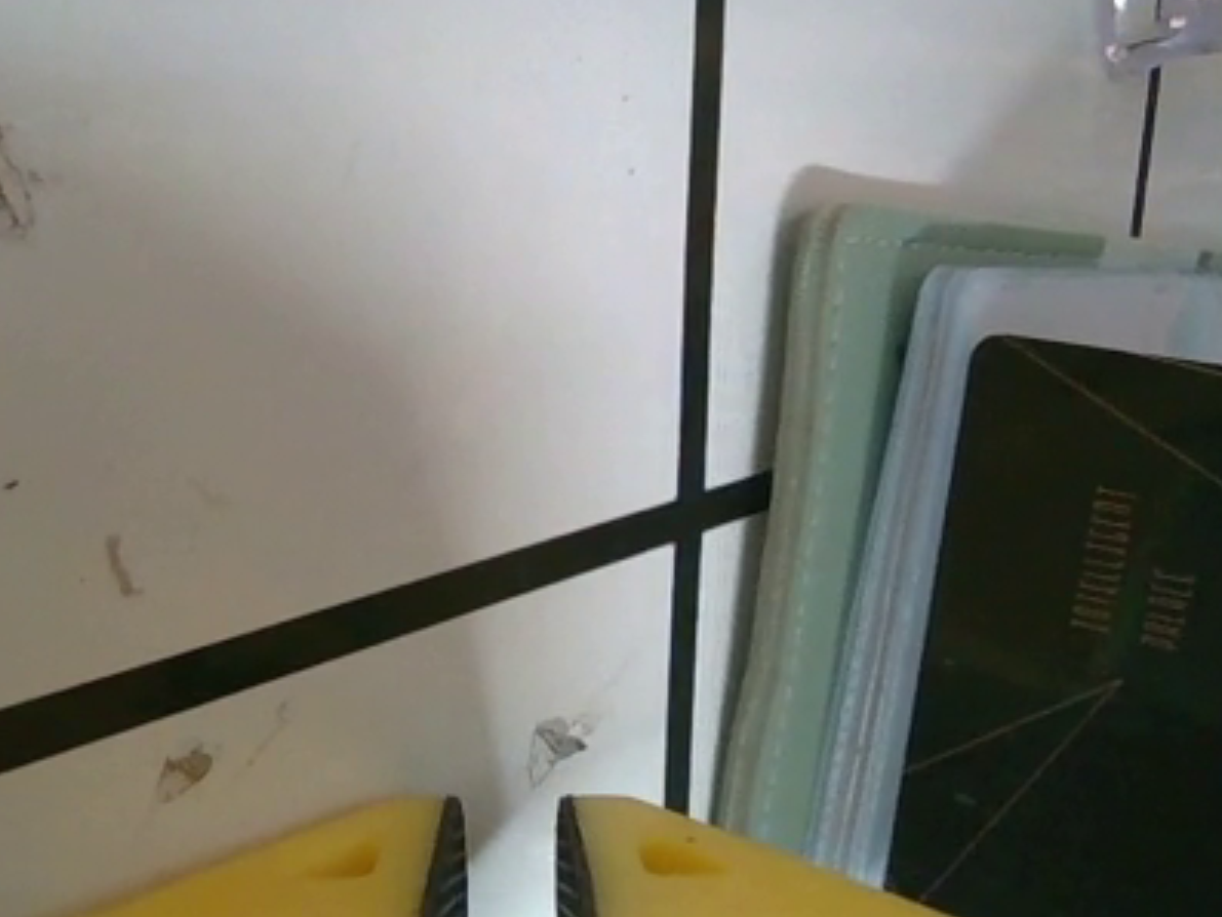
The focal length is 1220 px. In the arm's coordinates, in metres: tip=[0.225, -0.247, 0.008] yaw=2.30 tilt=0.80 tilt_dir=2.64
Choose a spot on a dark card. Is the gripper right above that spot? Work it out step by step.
Dark card: pixel (1177, 647)
Spot straight below the gripper: (469, 825)
Offset right in the image ≈ 0.062 m
Offset up in the image ≈ 0.006 m
Image right, in the arm's axes = (cos(yaw), sin(yaw)) = (cos(2.30), sin(2.30)) = (-0.666, 0.746)
Image up, in the arm's axes = (-sin(yaw), cos(yaw)) = (-0.746, -0.666)
Move = offset right × image right + offset up × image up = 0.062 × (-0.666, 0.746) + 0.006 × (-0.746, -0.666) = (-0.046, 0.042) m
Target = tip + move = (0.225, -0.247) + (-0.046, 0.042) = (0.179, -0.205) m
Distance to move = √((-0.046)² + 0.042²) = 0.062 m
Lined up (within 0.02 m)? 0.062 ≥ 0.02, so no
